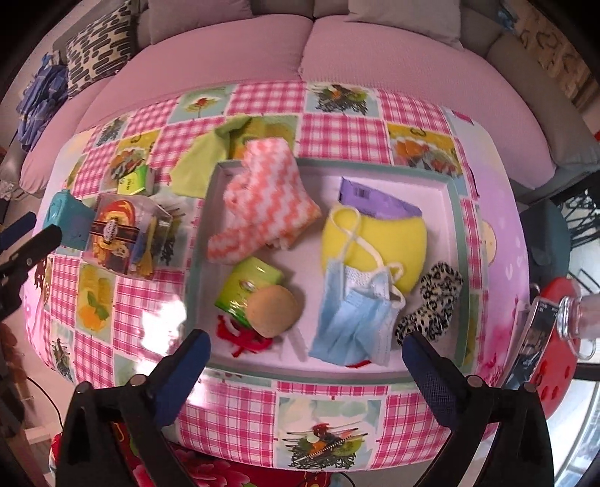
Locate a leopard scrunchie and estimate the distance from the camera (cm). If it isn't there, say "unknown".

column 431, row 304, 18 centimetres

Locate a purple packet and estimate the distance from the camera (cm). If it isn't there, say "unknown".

column 375, row 198, 24 centimetres

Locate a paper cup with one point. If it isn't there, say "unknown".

unknown

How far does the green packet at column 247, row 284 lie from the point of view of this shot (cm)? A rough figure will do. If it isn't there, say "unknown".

22 centimetres

